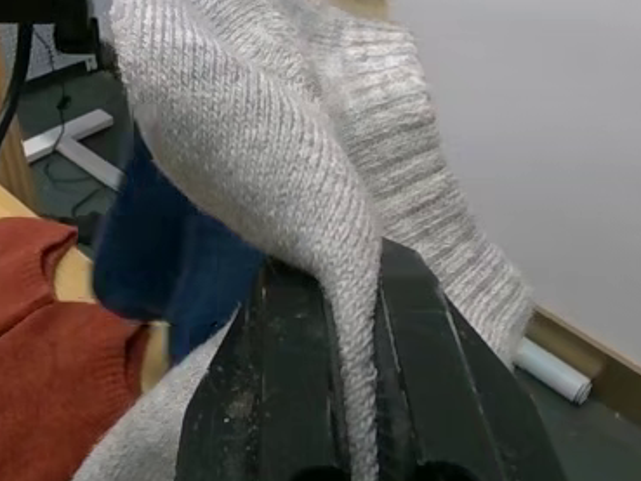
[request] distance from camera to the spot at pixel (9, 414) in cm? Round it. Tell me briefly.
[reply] 32 centimetres.
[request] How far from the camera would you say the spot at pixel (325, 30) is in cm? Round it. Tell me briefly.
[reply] 12 centimetres from the camera.
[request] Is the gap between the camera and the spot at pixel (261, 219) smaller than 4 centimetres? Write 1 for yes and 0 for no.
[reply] 0
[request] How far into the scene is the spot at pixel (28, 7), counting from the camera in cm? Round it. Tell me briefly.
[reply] 13 centimetres from the camera.
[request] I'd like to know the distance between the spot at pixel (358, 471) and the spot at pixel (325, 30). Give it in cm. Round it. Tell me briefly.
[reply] It comes to 7 centimetres.
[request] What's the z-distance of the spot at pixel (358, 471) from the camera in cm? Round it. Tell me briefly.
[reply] Its depth is about 7 centimetres.
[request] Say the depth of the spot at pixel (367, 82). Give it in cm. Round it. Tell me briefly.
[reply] Maybe 12 centimetres.
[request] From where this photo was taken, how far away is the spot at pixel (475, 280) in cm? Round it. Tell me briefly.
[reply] Somewhere near 12 centimetres.
